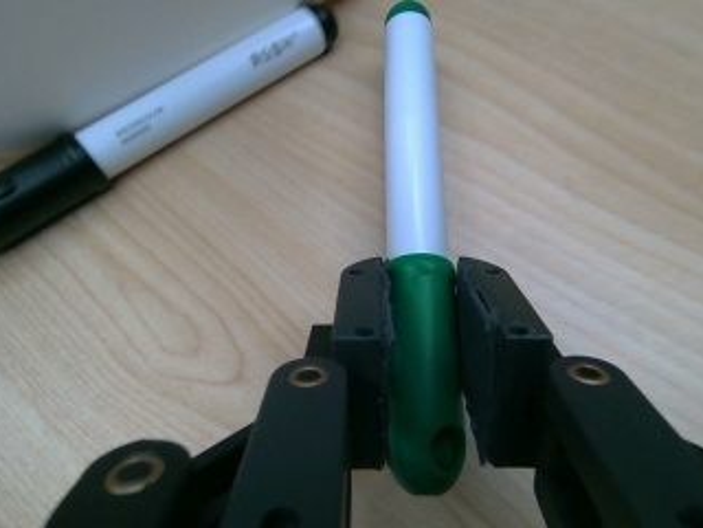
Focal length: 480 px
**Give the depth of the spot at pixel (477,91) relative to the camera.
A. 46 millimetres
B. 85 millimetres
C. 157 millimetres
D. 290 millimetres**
C

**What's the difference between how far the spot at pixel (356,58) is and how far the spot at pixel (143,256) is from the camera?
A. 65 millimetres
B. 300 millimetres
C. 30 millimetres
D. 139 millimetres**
C

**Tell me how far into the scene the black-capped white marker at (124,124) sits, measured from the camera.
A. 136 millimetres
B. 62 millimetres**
A

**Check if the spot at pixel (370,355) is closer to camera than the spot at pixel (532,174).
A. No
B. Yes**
B

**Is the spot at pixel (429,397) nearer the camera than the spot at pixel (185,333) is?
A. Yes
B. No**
A

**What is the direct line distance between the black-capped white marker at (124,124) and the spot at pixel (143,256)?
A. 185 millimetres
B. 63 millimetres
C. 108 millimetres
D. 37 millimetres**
D

